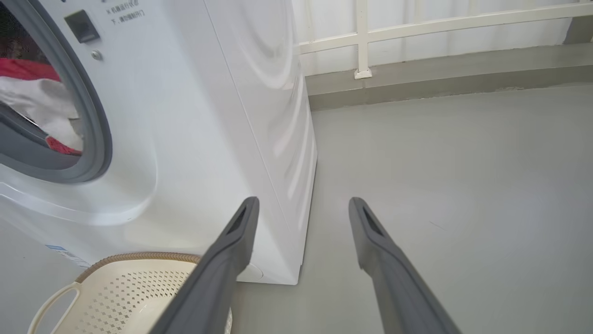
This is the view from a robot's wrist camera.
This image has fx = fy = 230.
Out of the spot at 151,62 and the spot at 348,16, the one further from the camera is the spot at 348,16.
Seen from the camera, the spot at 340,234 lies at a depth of 19.2 inches.
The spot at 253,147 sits 10.0 inches from the camera.
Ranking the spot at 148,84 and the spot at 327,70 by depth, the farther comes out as the spot at 327,70.
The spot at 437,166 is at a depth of 22.9 inches.
